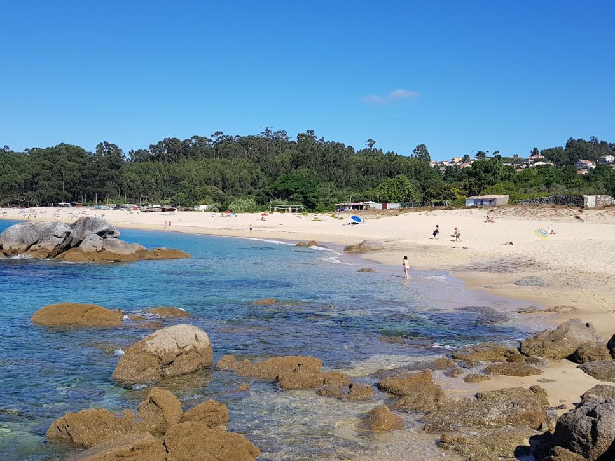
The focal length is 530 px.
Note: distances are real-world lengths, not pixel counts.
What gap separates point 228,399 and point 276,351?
344cm

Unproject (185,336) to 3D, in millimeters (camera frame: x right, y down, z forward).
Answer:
(-2879, 2493, 12436)

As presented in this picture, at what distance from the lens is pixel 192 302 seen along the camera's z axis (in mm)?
20928

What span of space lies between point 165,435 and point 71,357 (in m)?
6.45

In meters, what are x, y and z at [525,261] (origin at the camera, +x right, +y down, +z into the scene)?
(12.72, 1.78, 30.55)

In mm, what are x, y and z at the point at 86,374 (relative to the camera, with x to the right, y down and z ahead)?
(-5052, 3299, 12056)

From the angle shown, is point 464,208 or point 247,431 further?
point 464,208

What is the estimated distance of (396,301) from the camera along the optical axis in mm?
20822

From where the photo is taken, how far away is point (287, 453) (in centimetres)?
825

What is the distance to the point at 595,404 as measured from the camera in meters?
7.21

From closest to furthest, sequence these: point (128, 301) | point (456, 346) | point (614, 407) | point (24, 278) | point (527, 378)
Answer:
point (614, 407) → point (527, 378) → point (456, 346) → point (128, 301) → point (24, 278)

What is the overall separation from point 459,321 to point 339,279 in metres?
10.3

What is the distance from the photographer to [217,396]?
10745 millimetres

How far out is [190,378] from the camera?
11784 mm

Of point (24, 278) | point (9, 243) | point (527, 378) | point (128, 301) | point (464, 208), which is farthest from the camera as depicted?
point (464, 208)

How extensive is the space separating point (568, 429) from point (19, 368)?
11.7 metres

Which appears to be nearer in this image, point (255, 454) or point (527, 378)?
point (255, 454)

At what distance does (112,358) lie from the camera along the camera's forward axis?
13297mm

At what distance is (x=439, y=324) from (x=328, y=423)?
857cm

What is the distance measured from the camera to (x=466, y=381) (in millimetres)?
11244

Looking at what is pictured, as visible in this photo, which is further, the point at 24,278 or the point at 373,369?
the point at 24,278

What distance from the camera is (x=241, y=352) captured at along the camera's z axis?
13.9 metres

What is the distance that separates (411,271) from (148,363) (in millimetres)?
19917
